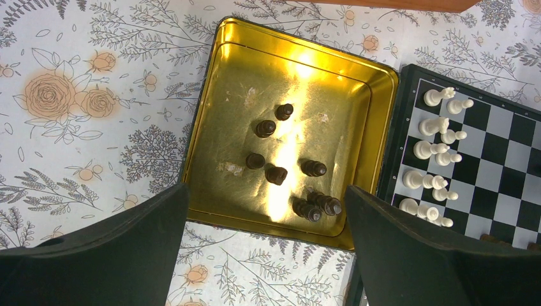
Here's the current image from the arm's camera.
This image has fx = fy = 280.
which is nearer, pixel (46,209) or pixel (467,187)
pixel (46,209)

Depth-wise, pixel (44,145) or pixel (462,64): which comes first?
pixel (44,145)

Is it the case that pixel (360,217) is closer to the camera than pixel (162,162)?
Yes.

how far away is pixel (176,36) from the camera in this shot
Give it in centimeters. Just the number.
26.5

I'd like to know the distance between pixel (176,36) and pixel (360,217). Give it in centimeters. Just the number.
24.3

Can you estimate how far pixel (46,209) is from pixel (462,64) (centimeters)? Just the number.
46.2

